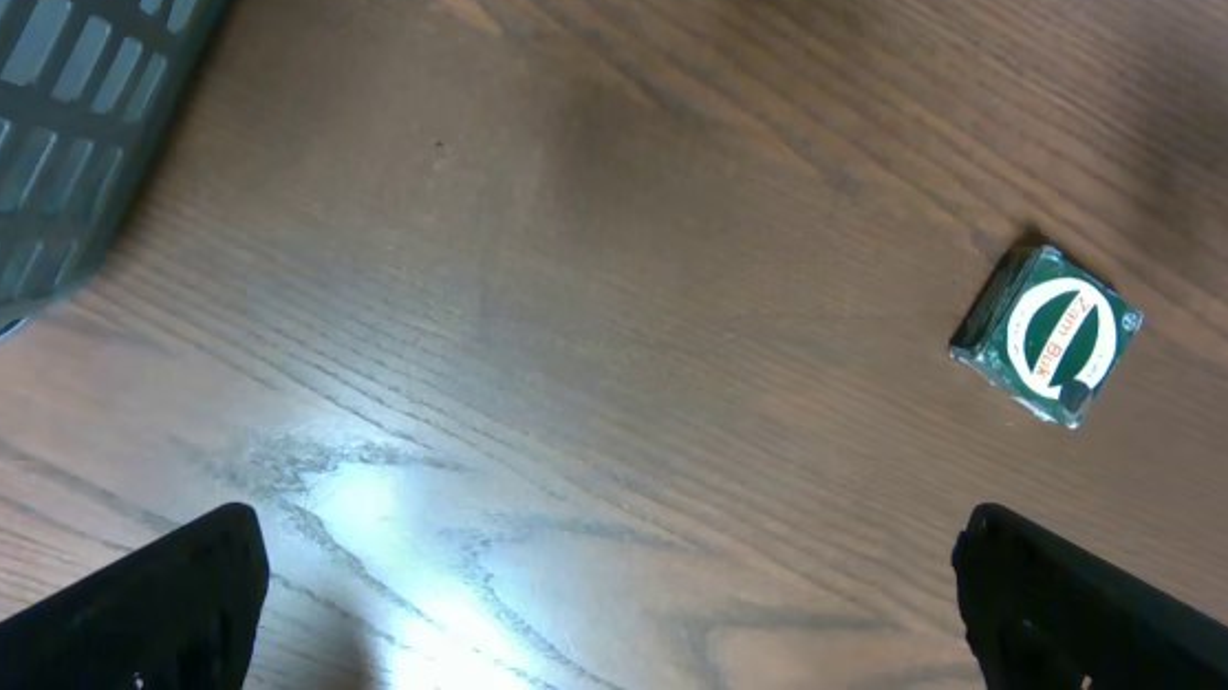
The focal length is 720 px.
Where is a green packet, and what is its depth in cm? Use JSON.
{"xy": [1043, 338], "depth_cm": 32.6}
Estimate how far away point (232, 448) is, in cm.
30.8
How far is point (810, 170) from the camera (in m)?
0.336
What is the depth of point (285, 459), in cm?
31.1
